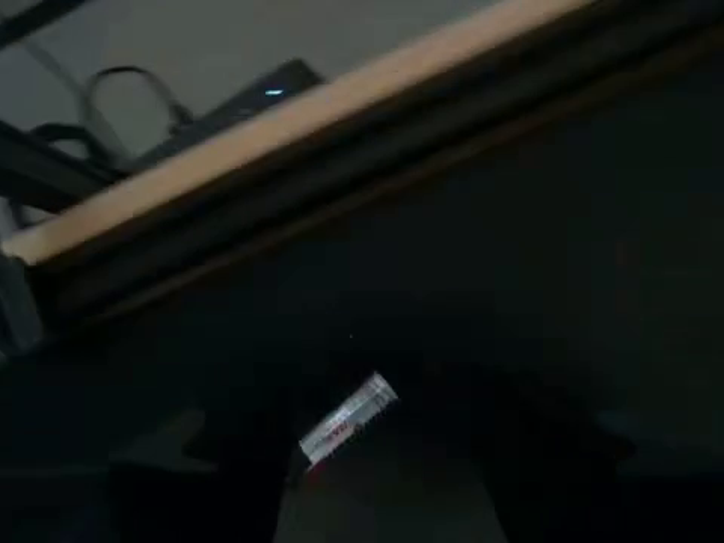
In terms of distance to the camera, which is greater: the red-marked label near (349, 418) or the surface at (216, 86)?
surface at (216, 86)
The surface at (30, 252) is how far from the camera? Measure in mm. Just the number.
158
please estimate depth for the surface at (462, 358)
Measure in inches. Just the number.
6.2
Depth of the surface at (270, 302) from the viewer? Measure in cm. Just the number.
16.6
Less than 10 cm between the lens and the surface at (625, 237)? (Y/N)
N
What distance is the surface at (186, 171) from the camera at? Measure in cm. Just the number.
16.3
